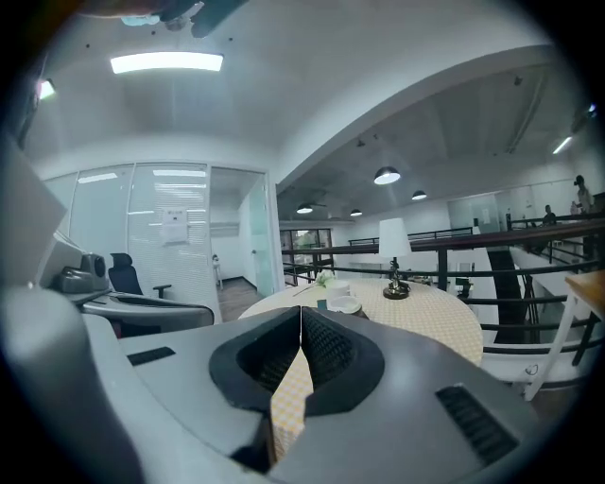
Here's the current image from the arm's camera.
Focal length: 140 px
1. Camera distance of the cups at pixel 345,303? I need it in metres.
About 0.37 m from the camera.
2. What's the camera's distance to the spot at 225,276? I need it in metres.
It's 4.04 m away.
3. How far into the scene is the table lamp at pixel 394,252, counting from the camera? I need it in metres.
I'd estimate 0.56 m.
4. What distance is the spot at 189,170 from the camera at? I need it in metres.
Depth: 1.52 m.
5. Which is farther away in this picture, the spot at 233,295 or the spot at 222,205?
The spot at 222,205 is further away.
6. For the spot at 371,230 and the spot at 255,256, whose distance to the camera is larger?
Probably the spot at 371,230.
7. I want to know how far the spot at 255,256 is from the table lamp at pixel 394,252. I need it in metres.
2.53 m
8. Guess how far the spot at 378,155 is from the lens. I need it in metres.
Close to 3.17 m.
